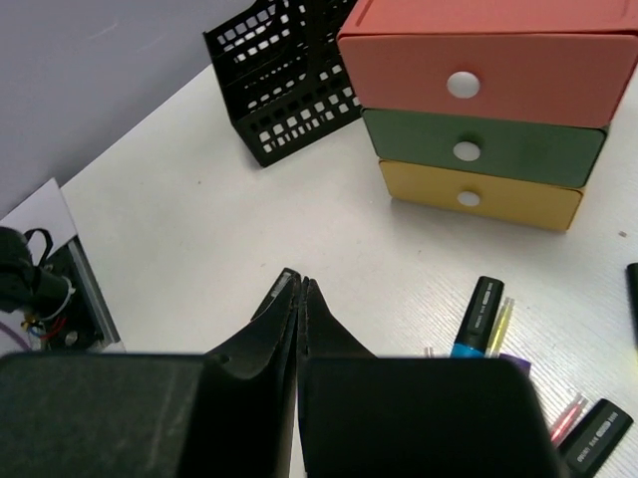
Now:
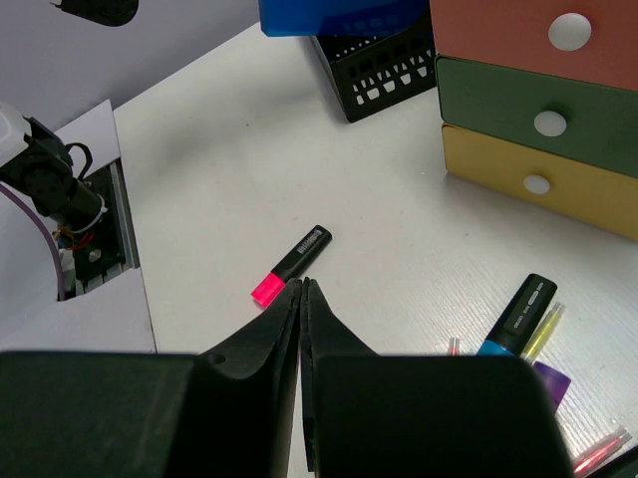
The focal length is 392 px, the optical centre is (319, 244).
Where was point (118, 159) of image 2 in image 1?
[75, 237]
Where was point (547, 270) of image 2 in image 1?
[494, 271]
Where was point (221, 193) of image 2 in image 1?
[187, 253]
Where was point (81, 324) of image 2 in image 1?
hidden
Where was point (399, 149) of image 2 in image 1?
[345, 184]
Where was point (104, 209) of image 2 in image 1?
[72, 290]
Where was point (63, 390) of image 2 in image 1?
on the gripper
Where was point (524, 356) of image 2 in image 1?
[489, 350]
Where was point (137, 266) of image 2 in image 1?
[117, 340]
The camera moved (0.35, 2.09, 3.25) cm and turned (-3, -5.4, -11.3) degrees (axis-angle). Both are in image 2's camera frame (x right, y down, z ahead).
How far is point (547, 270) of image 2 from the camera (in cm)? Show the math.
In image 1: (494, 271)
Lens distortion: small
Corrected for the turn = (494, 271) rotated by (3, 5.4, 11.3) degrees = (532, 290)
Parallax in y = 290 - 270 = 20 px
Pixels from centre = 290 - 244 = 46 px
Depth = (focal length * move down - pixels from centre * move ahead) / parallax = (392 * 2.09 - 46 * 3.25) / 20 = (819.28 - 149.5) / 20 = 669.78 / 20 = 33.5 cm
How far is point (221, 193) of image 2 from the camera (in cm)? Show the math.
In image 1: (187, 253)
Lens distortion: small
Corrected for the turn = (187, 253) rotated by (3, 5.4, 11.3) degrees = (229, 211)
Parallax in y = 211 - 193 = 18 px
Pixels from centre = 211 - 244 = -33 px
Depth = (focal length * move down - pixels from centre * move ahead) / parallax = (392 * 2.09 - (-33) * 3.25) / 18 = (819.28 - (-107.25)) / 18 = 926.53 / 18 = 51.5 cm
